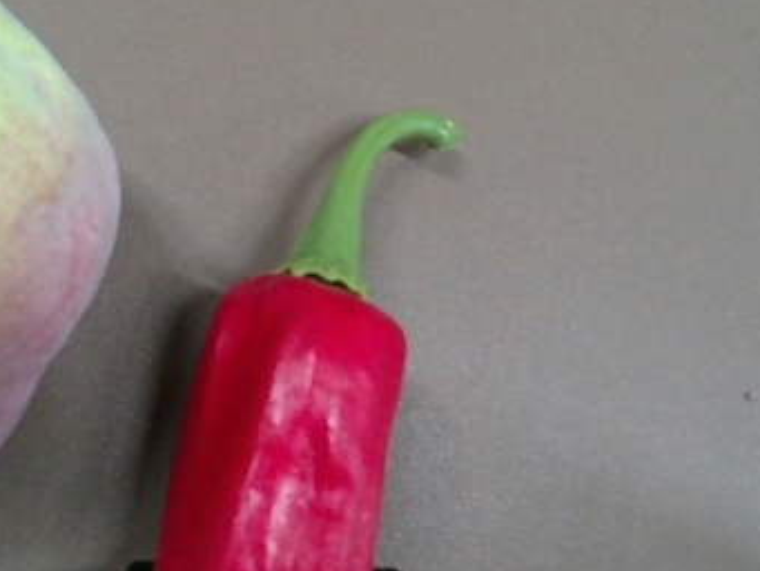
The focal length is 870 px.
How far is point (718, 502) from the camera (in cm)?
19.1
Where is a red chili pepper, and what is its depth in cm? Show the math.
Location: (264, 567)
Edges: (174, 461), (382, 490)
Size in the image = √((382 − 174)² + (490 − 461)²) = 210 px
Physical size ≈ 3.4 cm
Distance from the camera = focal length × physical size ÷ size in the image = 870 × 3.4 ÷ 210 = 14.1 cm
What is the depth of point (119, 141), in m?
0.166
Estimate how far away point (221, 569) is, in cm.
12.9
